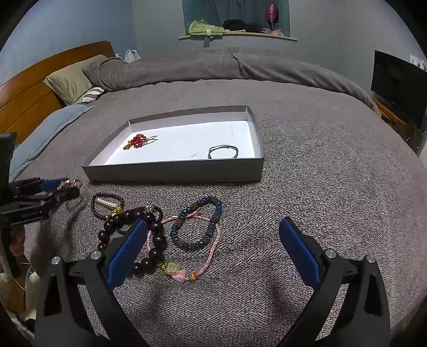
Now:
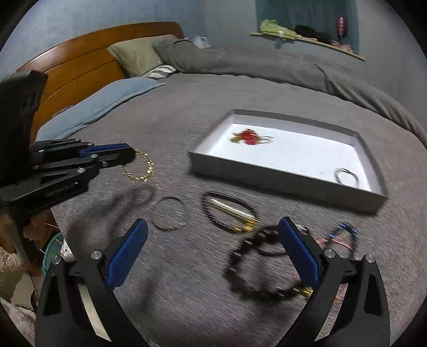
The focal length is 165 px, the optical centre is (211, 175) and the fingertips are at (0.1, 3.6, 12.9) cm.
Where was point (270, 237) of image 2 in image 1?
[124, 219]
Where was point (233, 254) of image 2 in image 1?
[99, 235]
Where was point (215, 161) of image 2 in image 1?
[101, 169]
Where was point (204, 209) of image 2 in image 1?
[91, 206]
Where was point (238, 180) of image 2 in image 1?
[122, 180]
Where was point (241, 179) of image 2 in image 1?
[123, 178]
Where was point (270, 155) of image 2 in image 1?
[151, 152]
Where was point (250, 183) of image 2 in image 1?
[132, 179]
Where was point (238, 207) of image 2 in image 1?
[112, 200]
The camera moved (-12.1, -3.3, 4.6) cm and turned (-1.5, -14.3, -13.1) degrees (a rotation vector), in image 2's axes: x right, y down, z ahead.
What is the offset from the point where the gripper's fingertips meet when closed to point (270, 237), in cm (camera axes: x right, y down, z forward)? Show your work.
Same point in image 1: (124, 219)
Lens distortion: too large to triangulate
Depth: about 14.1 cm
Right of the camera: about 5.6 cm
Down from the camera: about 5.9 cm
From the fingertips = (right, down, depth) - fingertips = (5.6, 5.9, 14.1) - (0.1, 3.6, 12.9) = (5.5, 2.3, 1.2) cm
Between the fingers? no
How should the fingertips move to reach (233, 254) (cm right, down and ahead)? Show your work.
Same point in image 1: (99, 235)
Lens distortion: too large to triangulate
Depth: about 13.5 cm
Right of the camera: about 2.0 cm
Down from the camera: about 7.1 cm
From the fingertips = (right, down, depth) - fingertips = (2.0, 7.1, 13.5) - (0.1, 3.6, 12.9) = (1.9, 3.5, 0.6) cm
Between the fingers? no
